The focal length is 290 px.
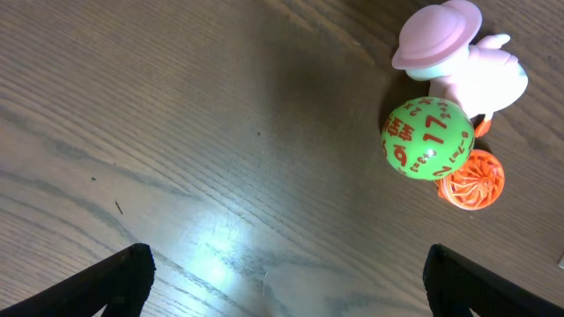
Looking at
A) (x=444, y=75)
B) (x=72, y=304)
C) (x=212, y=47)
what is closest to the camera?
(x=72, y=304)

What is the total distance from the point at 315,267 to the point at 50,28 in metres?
0.322

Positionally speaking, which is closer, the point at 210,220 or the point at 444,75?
the point at 444,75

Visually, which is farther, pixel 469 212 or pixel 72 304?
pixel 469 212

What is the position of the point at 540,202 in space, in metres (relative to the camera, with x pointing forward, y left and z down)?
(0.266, -0.241, 0.040)

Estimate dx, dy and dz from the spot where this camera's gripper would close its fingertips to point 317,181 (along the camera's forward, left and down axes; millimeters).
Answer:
(167, -32, -13)

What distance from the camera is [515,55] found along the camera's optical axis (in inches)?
10.12

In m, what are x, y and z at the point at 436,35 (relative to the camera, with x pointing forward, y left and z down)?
(0.208, -0.112, -0.091)

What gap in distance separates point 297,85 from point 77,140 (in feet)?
0.676

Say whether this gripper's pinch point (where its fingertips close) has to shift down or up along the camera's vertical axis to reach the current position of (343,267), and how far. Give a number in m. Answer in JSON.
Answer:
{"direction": "down", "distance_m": 0.068}

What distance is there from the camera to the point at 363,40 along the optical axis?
0.836 ft

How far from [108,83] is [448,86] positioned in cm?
29.2

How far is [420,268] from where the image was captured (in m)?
0.269

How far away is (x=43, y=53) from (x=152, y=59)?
9.7 cm

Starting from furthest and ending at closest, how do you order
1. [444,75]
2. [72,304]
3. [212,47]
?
[212,47] → [444,75] → [72,304]

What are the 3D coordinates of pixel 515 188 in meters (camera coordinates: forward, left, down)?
(0.265, -0.216, 0.028)

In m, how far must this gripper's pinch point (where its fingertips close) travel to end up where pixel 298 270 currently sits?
0.187

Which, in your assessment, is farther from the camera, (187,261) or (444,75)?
(187,261)

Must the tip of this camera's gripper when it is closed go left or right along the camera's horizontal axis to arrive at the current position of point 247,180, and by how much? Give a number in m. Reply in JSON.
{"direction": "left", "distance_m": 0.033}

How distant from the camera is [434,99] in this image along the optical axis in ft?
0.690

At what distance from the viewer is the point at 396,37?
0.255m

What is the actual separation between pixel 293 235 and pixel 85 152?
20.5 cm

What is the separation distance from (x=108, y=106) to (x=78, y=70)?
1.62 inches

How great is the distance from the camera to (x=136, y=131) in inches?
10.14

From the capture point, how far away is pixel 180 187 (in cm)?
26.1

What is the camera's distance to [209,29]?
0.253 m

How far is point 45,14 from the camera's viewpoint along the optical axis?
0.821 feet
